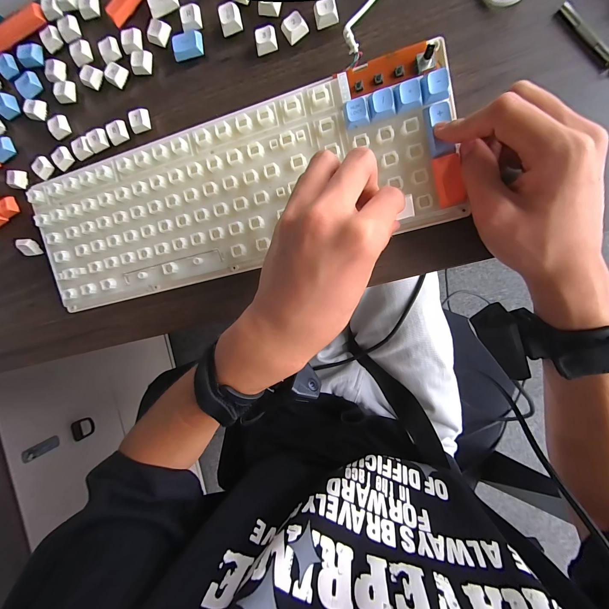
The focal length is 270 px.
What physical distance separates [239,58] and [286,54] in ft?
0.15

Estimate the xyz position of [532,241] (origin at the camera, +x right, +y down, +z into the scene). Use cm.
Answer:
(14.5, -4.0, 17.1)

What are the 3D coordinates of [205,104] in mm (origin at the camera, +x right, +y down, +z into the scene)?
(-94, -190, 257)

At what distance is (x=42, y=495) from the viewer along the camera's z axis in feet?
2.04

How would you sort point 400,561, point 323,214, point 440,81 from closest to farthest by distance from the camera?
point 323,214, point 440,81, point 400,561

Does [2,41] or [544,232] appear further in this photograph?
[2,41]

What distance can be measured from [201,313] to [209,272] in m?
0.04

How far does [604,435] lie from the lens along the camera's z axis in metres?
0.21

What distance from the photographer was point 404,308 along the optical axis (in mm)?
335

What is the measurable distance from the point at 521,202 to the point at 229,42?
0.28m

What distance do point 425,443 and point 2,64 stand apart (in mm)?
614

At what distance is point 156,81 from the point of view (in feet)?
0.87

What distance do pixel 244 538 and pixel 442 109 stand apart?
15.02 inches

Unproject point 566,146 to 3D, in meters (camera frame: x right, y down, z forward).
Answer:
(0.139, -0.084, 0.144)

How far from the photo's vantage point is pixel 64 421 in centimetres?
65.1

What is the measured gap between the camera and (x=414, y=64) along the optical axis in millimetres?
203

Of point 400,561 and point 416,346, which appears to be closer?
point 400,561

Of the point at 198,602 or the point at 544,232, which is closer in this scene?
the point at 544,232

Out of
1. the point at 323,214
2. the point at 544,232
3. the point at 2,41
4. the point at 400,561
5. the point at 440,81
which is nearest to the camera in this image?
the point at 323,214

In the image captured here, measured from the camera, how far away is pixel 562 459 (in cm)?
24.3

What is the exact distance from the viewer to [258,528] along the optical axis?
9.80 inches

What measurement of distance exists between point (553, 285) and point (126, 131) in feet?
1.26

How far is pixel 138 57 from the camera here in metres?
0.25
